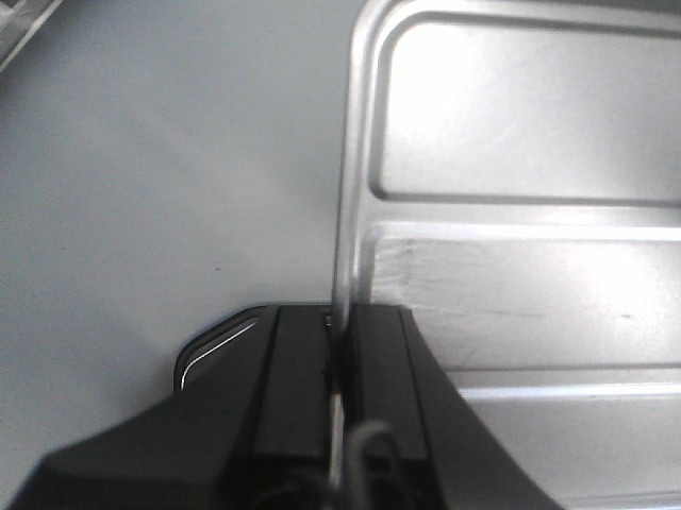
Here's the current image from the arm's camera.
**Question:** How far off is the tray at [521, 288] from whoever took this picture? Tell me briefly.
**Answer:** It's roughly 13.3 centimeters from the lens.

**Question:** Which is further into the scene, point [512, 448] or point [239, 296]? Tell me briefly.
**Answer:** The more distant is point [239, 296].

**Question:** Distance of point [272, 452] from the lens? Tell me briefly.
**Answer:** I'd say 7.2 centimeters.

